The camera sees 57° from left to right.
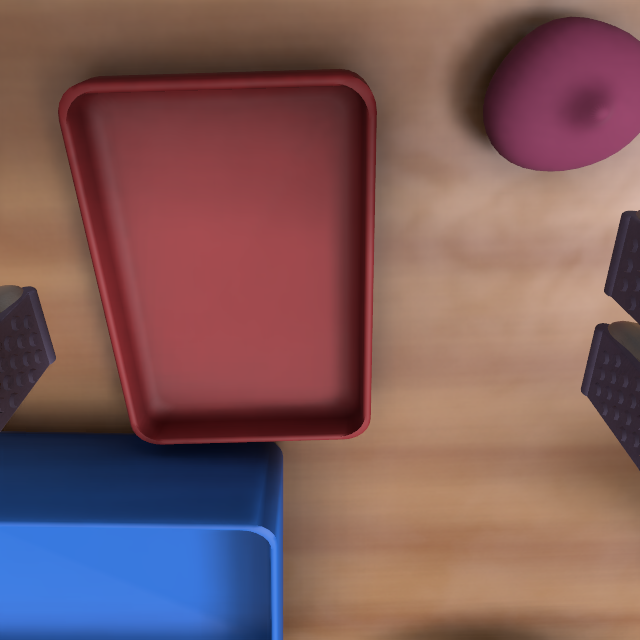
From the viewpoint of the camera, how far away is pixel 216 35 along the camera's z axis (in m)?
0.173

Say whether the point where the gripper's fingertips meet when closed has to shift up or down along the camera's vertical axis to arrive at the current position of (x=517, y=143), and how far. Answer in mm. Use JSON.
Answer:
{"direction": "up", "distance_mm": 49}

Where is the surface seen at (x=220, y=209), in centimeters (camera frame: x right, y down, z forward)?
(-3.3, -3.6, 19.6)

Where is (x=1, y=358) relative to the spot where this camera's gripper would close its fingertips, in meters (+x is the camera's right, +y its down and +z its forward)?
(-0.060, 0.009, -0.019)

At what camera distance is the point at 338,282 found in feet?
0.689

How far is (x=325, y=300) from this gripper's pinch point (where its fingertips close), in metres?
0.083

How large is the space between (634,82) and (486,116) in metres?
0.039

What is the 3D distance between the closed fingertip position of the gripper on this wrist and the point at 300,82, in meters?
0.072

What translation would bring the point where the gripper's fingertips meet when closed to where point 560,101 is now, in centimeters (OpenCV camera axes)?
(6.4, -5.7, 2.8)

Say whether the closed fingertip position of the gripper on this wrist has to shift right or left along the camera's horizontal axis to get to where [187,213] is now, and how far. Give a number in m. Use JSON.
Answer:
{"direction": "left", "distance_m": 0.044}

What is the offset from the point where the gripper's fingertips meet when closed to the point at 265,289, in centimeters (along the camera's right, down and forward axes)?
(-2.0, -1.0, 8.1)

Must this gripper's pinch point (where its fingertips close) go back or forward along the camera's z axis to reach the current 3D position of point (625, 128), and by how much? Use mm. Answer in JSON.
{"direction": "forward", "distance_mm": 35}

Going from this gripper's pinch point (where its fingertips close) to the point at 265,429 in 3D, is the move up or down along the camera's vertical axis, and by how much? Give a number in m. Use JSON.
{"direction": "down", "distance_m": 0.043}

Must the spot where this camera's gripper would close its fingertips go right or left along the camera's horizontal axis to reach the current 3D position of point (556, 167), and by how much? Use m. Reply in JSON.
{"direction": "right", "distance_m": 0.069}

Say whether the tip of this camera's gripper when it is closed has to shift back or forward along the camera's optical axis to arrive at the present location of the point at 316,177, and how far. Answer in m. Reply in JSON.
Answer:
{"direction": "forward", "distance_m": 0.061}

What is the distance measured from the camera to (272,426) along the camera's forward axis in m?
0.230

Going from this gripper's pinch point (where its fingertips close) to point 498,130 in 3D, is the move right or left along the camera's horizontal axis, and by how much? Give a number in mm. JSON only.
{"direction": "right", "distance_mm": 50}

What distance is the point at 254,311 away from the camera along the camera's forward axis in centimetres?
21.5

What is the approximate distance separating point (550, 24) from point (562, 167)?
0.128ft

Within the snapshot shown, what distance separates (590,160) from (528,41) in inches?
1.51
